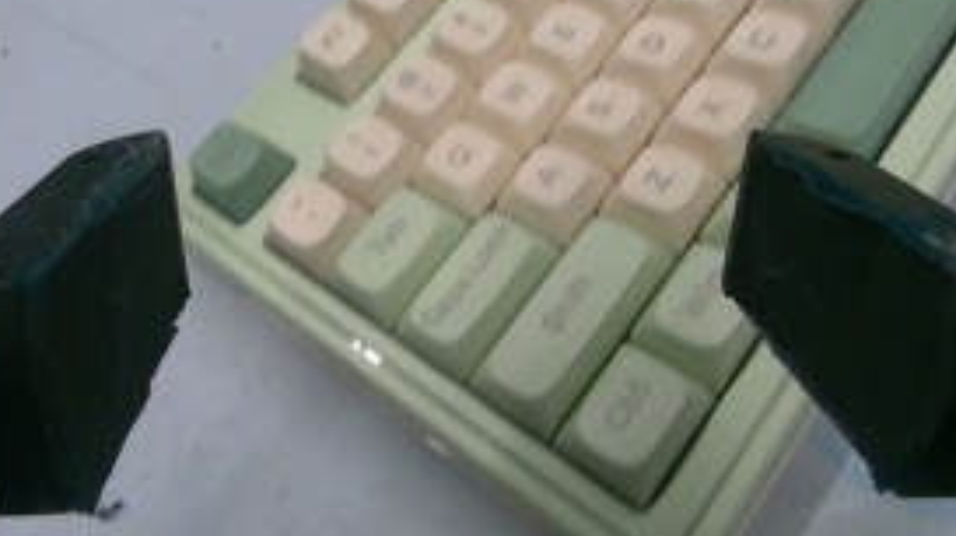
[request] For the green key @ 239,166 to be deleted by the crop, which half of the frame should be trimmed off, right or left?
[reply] Left.
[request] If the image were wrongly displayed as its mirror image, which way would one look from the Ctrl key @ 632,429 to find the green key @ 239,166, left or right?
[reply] Right.
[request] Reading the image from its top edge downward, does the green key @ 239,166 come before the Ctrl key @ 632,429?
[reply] Yes.
